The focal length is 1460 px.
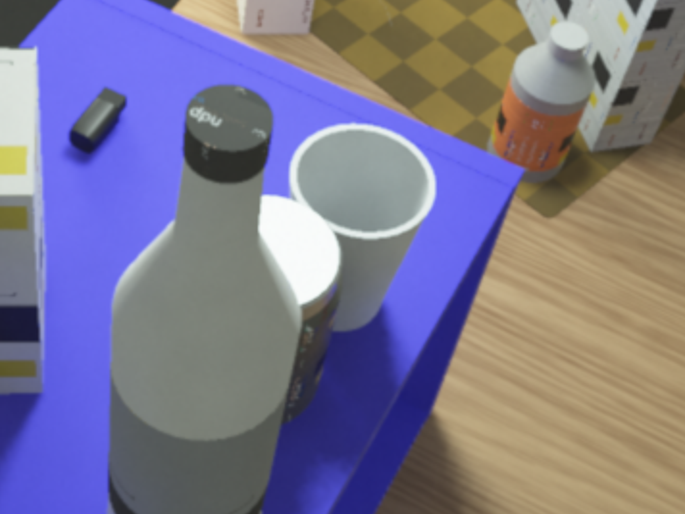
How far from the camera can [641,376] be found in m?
1.17

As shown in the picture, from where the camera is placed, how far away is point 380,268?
755 millimetres

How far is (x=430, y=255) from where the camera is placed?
2.790ft

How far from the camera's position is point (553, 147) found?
123.9 centimetres

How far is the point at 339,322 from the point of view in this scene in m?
0.80

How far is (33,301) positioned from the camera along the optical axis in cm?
69.0
